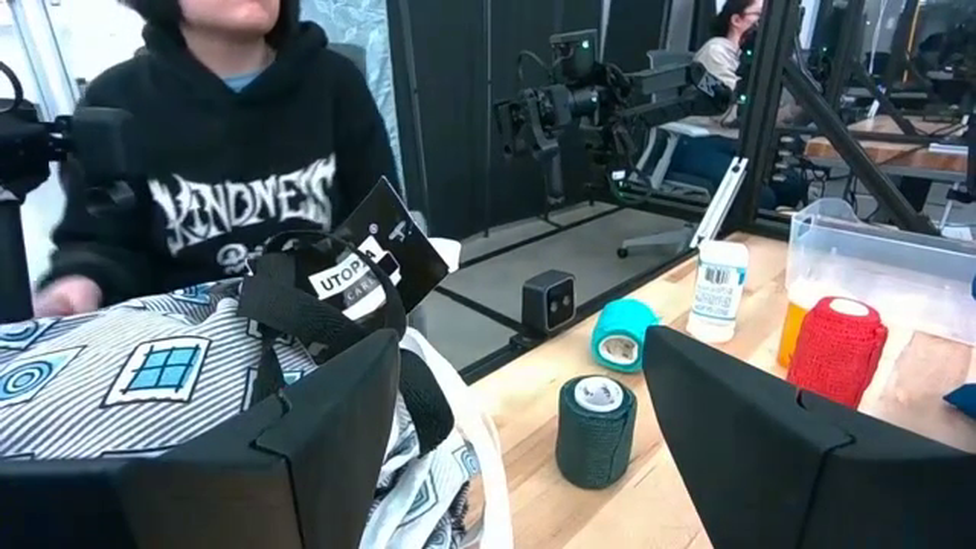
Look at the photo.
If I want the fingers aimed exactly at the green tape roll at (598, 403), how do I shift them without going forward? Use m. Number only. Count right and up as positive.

0.055, -0.118

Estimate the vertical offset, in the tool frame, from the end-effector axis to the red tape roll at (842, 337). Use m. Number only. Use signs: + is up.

-0.074

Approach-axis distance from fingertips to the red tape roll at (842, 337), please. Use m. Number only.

0.146

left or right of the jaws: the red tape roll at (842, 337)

right

